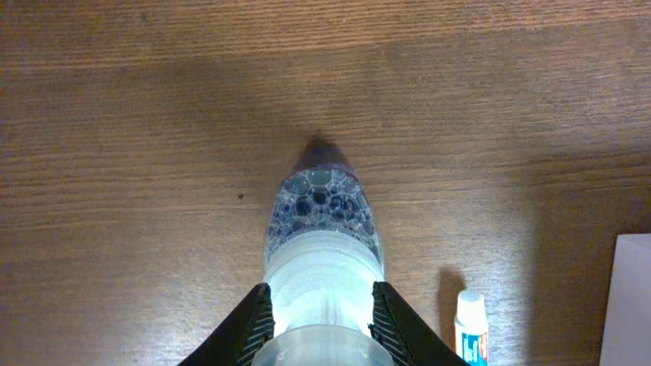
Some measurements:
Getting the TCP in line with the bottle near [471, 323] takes 10 centimeters right and 11 centimeters down.
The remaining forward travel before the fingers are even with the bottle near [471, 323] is 9 centimeters.
